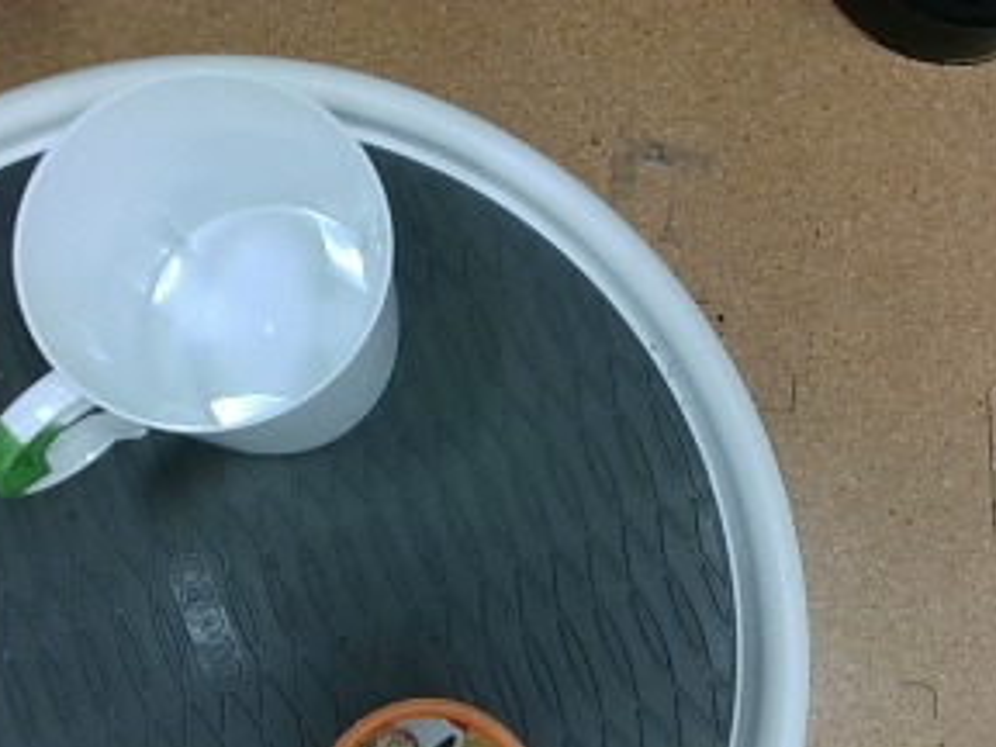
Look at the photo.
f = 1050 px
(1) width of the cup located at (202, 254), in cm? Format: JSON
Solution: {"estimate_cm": 7}
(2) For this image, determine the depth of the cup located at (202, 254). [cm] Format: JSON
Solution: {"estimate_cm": 27}
